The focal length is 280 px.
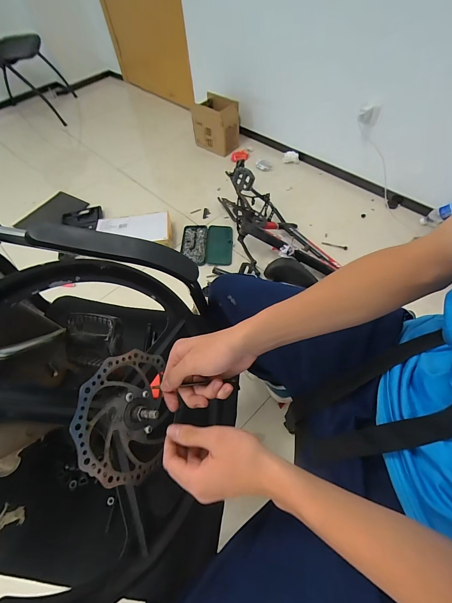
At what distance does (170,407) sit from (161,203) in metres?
1.446

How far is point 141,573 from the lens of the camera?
0.347 m

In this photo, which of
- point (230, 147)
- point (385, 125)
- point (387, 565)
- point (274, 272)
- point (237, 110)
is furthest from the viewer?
point (230, 147)

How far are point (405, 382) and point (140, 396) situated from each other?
0.349 meters

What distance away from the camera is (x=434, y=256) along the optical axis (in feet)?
0.963

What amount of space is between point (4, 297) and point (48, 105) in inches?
89.86

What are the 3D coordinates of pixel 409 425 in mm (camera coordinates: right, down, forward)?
(208, 140, 310)

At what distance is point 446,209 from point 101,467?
5.219 feet

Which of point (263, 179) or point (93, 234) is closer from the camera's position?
point (93, 234)

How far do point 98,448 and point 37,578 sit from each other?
0.265 metres

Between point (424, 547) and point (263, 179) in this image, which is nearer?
point (424, 547)

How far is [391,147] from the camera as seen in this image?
1.384m

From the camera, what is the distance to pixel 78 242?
0.446m

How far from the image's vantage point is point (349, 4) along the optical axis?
665mm

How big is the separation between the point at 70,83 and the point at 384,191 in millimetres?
2418

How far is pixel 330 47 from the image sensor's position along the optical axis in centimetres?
85.1

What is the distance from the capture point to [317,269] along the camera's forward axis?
1.150 metres

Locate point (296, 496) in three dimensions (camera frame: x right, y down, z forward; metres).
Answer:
(0.068, 0.188, 0.265)

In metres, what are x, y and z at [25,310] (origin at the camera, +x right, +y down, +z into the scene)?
(-0.254, 0.012, 0.351)

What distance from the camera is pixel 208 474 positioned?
0.280 meters

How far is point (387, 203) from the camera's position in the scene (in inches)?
56.34

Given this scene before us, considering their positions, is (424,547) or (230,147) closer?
(424,547)

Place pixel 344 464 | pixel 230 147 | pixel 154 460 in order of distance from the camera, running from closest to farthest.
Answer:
pixel 154 460 → pixel 344 464 → pixel 230 147
